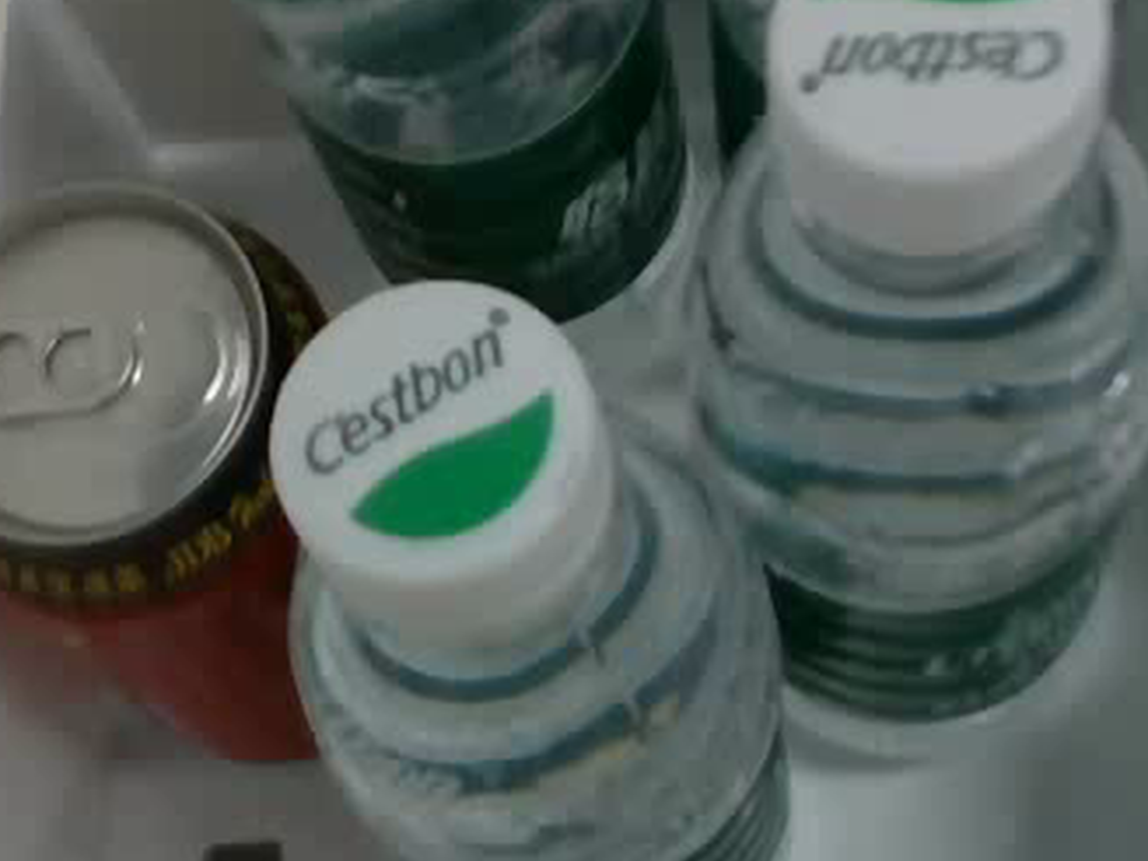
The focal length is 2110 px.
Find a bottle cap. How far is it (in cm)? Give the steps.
Position in the image: (939, 43)
Edges: (768, 70), (1107, 70)
Span in pixels = 1107 - 768 = 339 px
Physical span: about 3.1 cm
Depth = focal length * physical span / span in pixels = 2110 * 3.1 / 339 = 19.3 cm
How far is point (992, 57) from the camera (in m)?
0.200
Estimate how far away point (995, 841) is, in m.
0.361
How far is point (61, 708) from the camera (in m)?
0.368
